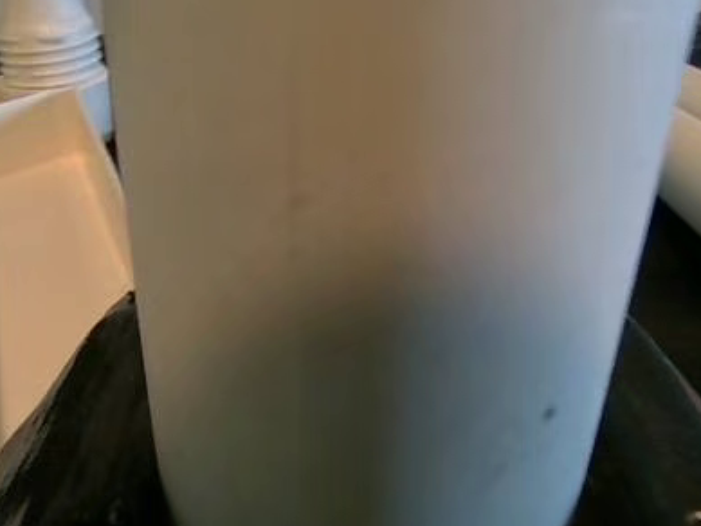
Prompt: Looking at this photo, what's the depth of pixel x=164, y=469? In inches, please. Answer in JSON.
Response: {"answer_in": 2.4}

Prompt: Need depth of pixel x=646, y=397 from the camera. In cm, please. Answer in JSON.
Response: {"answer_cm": 6.4}

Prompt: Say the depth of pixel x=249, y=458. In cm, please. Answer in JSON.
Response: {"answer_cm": 5.4}

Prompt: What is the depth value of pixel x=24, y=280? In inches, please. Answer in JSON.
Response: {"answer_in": 10.3}

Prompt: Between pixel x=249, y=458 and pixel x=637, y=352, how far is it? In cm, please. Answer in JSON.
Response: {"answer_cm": 3.7}

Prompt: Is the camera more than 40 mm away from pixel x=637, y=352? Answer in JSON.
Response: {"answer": true}

